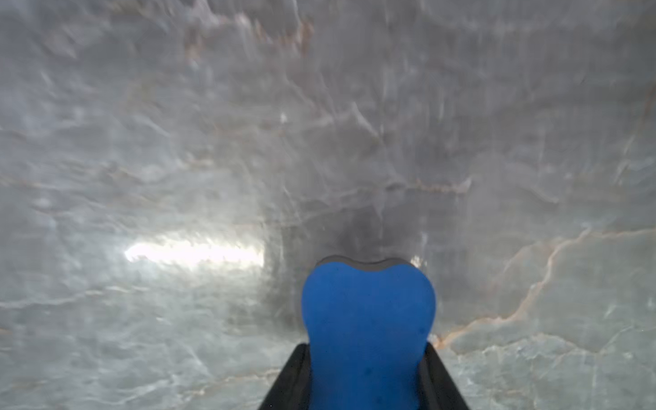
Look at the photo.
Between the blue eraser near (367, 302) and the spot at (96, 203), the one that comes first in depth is the blue eraser near (367, 302).
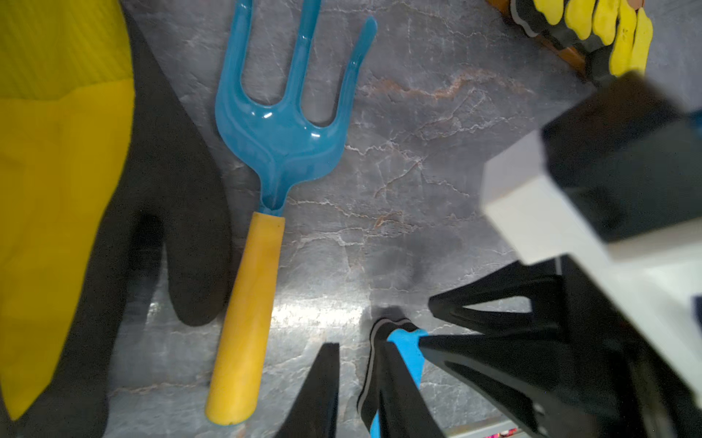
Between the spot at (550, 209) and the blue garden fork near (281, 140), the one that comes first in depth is the spot at (550, 209).
